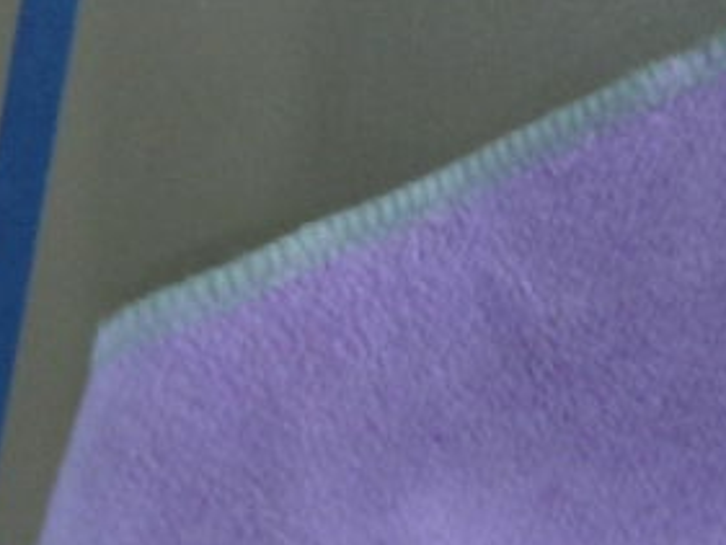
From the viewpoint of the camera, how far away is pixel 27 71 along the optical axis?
0.656 ft

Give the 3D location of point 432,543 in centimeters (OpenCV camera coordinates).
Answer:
(1.0, 4.0, 17.6)

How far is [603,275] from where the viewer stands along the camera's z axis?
0.179 m

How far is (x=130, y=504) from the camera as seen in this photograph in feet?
0.592

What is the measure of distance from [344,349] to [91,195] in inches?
1.98

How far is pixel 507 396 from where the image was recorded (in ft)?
0.589

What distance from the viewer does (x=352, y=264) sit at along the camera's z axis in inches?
7.18

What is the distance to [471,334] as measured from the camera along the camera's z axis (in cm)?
18.1

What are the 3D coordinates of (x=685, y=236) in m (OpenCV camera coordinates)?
(0.049, -0.005, 0.177)

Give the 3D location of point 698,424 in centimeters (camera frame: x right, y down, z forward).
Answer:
(5.0, 2.3, 17.4)

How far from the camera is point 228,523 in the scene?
181 millimetres

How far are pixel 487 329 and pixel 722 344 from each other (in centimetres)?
3.5

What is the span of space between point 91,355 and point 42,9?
0.189 ft

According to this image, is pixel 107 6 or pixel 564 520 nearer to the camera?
pixel 564 520

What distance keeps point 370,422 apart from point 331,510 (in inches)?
0.56

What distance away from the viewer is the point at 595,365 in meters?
0.178

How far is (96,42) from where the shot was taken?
0.198m

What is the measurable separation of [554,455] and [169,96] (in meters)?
0.084
